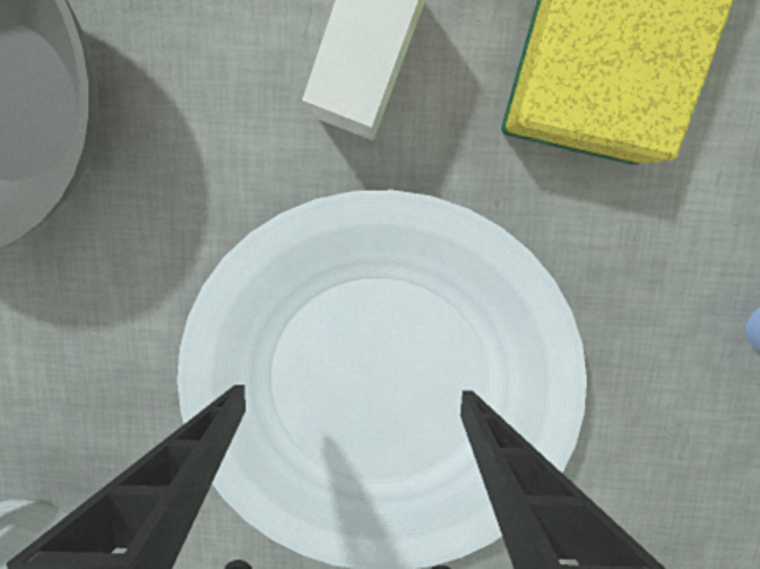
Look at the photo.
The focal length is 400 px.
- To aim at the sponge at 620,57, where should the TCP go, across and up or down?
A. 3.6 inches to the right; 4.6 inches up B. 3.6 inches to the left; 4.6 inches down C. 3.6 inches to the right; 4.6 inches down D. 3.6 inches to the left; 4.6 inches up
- A. 3.6 inches to the right; 4.6 inches up
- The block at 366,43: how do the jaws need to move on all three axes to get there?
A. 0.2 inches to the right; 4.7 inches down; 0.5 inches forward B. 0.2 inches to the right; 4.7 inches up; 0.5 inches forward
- B. 0.2 inches to the right; 4.7 inches up; 0.5 inches forward
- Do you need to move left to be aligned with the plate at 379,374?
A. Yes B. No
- B. No
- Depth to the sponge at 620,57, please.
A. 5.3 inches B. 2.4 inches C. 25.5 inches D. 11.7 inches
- A. 5.3 inches
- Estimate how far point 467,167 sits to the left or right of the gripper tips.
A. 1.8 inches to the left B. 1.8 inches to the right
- B. 1.8 inches to the right
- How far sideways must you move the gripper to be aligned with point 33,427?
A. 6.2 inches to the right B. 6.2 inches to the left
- B. 6.2 inches to the left
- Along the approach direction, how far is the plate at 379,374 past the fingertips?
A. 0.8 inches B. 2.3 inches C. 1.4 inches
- C. 1.4 inches
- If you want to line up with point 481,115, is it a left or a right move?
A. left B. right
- B. right
